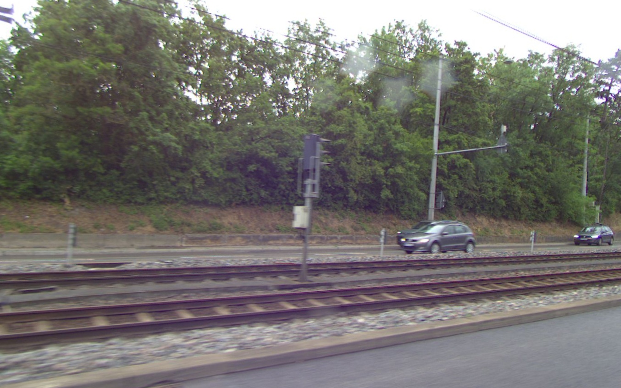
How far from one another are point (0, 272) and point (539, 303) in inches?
446

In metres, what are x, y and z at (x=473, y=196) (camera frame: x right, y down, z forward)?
(12.36, 0.26, 35.16)

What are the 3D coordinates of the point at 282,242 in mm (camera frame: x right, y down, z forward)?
(-1523, 2484, 23870)

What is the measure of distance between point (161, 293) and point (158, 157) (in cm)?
1349

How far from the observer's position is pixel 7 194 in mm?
19378

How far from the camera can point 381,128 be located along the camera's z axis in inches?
1133

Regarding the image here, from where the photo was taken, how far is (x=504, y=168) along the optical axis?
38358mm

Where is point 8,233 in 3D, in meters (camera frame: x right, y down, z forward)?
(-12.15, 1.50, 17.51)

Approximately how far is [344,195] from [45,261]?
60.5 ft

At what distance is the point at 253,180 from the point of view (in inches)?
972

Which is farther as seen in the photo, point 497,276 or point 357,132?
point 357,132

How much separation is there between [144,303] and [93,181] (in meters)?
16.3

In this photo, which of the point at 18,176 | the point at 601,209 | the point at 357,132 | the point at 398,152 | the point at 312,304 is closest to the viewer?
the point at 312,304

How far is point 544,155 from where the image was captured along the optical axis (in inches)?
1613

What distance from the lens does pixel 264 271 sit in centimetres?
1128

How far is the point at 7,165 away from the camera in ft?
61.6

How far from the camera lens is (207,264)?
11.9 metres

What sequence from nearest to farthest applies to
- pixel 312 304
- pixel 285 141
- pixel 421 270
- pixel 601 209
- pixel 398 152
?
pixel 312 304 → pixel 421 270 → pixel 285 141 → pixel 398 152 → pixel 601 209

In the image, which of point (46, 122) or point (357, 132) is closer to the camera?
point (46, 122)

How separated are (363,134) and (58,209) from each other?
17607mm

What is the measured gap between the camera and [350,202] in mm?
28640

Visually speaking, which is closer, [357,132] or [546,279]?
[546,279]

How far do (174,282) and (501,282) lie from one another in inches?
335
